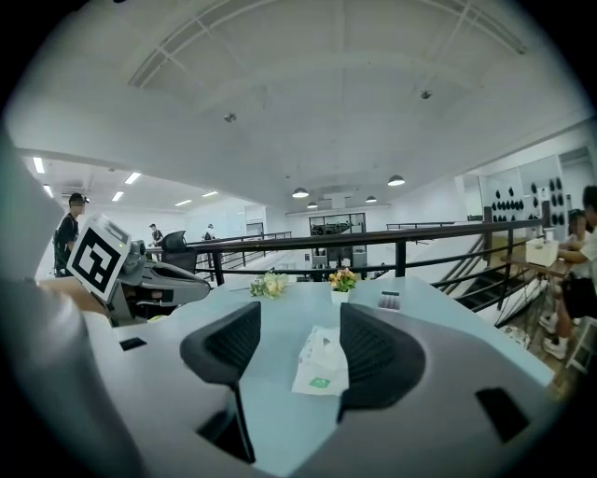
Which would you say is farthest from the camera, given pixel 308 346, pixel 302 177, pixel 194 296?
pixel 302 177

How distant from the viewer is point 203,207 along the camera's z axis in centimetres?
542.3

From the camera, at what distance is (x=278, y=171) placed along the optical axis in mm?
4606

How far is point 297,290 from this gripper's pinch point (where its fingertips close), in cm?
63.7

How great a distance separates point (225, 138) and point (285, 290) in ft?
11.767

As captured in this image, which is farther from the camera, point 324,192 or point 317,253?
point 317,253

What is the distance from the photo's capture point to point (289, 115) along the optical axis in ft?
7.792

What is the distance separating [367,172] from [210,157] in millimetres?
5178

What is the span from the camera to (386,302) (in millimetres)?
443

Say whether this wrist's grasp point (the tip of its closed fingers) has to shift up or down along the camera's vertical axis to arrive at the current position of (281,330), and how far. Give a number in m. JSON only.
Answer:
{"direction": "down", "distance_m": 0.246}

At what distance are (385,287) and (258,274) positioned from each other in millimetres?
828

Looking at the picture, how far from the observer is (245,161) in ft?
11.614

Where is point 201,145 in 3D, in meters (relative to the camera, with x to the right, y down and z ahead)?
(-2.022, -1.861, 2.212)

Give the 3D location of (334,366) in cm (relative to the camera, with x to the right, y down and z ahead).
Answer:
(6.8, 26.0, 21.8)

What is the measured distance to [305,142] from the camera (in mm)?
3286

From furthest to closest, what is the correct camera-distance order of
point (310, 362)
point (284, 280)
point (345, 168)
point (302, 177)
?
point (302, 177), point (345, 168), point (284, 280), point (310, 362)

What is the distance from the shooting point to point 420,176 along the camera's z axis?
3.421 m

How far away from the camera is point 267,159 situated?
382.3 centimetres

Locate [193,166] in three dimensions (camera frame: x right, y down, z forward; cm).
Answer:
(-213.8, -140.1, 224.7)

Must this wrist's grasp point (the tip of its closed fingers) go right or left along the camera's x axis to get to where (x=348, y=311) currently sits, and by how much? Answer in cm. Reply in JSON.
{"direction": "right", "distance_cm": 3.9}

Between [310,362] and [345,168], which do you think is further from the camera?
[345,168]

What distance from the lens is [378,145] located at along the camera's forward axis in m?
3.312

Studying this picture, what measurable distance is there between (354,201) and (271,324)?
6.867 meters

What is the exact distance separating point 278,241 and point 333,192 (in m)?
5.843

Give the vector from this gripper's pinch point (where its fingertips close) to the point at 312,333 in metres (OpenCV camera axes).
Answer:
(0.040, 0.205, 0.223)

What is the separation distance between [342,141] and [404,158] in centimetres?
230.5

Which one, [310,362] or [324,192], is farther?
[324,192]
